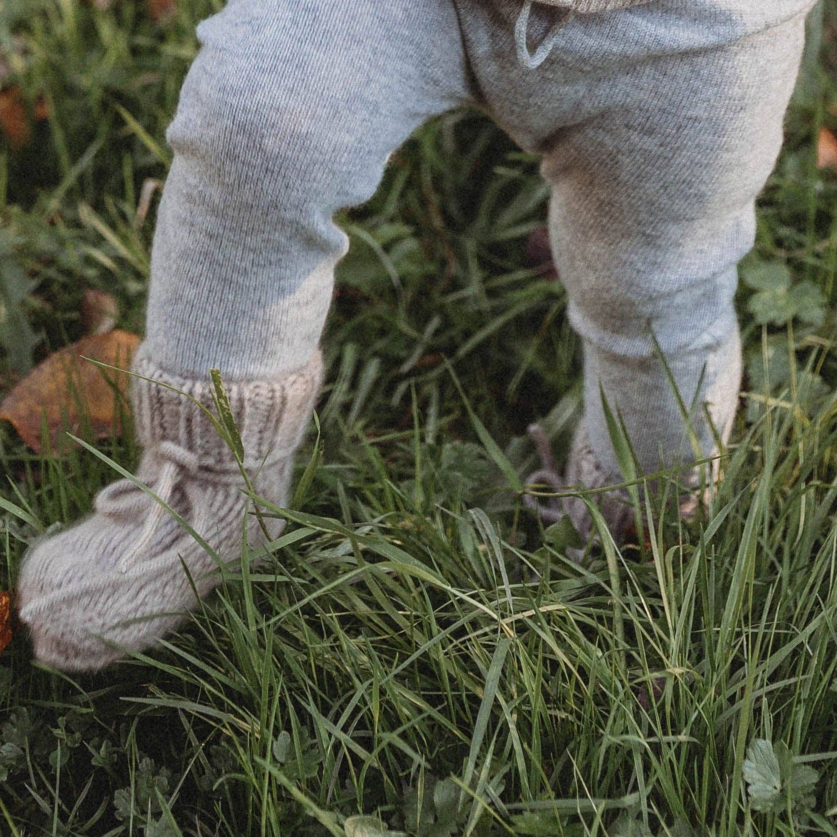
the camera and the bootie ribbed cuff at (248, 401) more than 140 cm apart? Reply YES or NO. NO.
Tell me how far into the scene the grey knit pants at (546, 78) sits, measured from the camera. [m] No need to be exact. 0.90 m.
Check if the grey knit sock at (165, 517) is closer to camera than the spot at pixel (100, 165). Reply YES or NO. YES.
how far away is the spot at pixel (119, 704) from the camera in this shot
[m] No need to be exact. 0.94 m.
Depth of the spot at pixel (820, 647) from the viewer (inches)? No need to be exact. 35 in.
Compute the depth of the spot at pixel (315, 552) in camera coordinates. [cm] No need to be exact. 95 cm.
